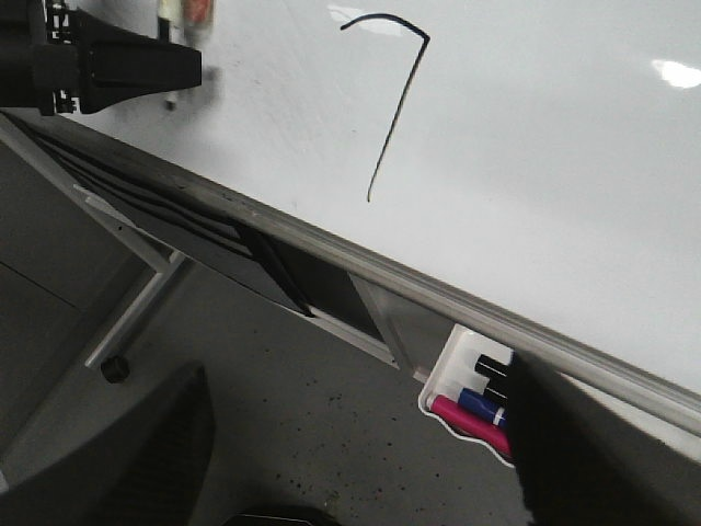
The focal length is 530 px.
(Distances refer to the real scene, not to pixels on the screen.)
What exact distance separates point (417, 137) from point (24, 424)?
1.431 metres

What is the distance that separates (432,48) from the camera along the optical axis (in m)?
0.269

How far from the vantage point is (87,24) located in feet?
0.952

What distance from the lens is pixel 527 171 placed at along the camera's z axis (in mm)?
261

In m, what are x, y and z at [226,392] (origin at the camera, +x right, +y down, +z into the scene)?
(-0.303, 0.332, 1.265)

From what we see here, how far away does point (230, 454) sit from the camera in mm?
1193

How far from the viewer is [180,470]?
96 millimetres

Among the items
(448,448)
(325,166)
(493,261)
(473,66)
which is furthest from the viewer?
(448,448)

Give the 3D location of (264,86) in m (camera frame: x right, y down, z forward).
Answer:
(-0.057, -0.104, 0.338)

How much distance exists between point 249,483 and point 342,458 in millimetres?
210

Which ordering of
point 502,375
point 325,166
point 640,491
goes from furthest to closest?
point 502,375 > point 325,166 > point 640,491

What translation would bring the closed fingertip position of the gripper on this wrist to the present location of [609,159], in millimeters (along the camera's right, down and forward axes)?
(112, -72, 121)

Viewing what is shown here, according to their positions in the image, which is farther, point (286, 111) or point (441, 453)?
point (441, 453)

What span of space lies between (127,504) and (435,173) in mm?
239

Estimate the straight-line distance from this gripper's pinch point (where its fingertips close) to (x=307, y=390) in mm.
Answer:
1141

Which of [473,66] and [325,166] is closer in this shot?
[473,66]

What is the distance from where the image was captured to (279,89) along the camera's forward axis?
0.333 meters

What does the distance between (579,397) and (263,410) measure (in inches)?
47.41

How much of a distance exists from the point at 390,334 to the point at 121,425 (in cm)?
52.3

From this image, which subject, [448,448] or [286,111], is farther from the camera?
[448,448]

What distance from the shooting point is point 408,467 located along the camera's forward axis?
108.2cm

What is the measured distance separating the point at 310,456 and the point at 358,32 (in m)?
1.022

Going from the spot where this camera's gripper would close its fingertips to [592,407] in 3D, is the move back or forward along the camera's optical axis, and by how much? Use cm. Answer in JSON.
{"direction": "back", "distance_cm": 2.9}

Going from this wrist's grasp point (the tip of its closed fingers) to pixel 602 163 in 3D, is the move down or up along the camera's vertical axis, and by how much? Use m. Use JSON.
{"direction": "up", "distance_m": 0.071}

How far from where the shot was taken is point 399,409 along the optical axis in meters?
1.141

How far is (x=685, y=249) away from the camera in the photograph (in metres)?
0.233

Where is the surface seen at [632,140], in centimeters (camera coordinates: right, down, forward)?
(11.9, -4.7, 23.1)
